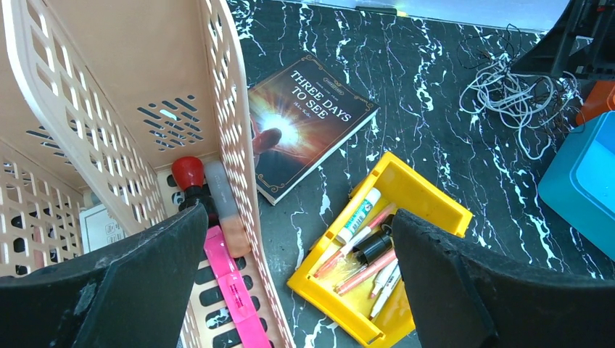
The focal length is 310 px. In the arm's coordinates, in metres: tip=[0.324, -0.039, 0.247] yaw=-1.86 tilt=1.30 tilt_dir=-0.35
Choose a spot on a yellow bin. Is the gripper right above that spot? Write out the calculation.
Yellow bin: at (404, 188)
Spot straight below the gripper: (266, 262)
Gap right in the image ~ 0.160 m
Gap up in the image ~ 0.094 m
Image right, in the arm's axes = (cos(yaw), sin(yaw)) = (cos(-1.86), sin(-1.86)) = (-0.285, -0.958)
Image up, in the arm's axes = (-sin(yaw), cos(yaw)) = (0.958, -0.285)
Move = gap right * image right + gap up * image up = 0.160 * (-0.285, -0.958) + 0.094 * (0.958, -0.285) = (0.044, -0.180) m
New position = tip + move = (0.324, -0.039) + (0.044, -0.180) = (0.368, -0.219) m
Length of the move = sqrt(0.044**2 + (-0.180)**2) = 0.185 m
Lined up (within 0.02 m)? 0.185 >= 0.02, so no
